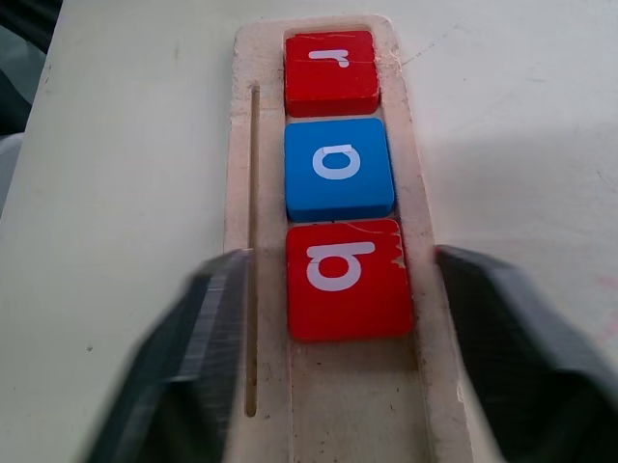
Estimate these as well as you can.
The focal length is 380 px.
is the spot at pixel (x=480, y=68) nearer to camera compared to the spot at pixel (x=320, y=351) Answer: No
If I'm looking through this camera, how far away is the spot at pixel (x=242, y=173), in millimeters? Roughly is fine. Number only. Answer: 123
What's the spatial distance between the spot at pixel (x=480, y=68) and the spot at pixel (x=210, y=150), in millimeters? Roughly is fine. Number only. Answer: 101
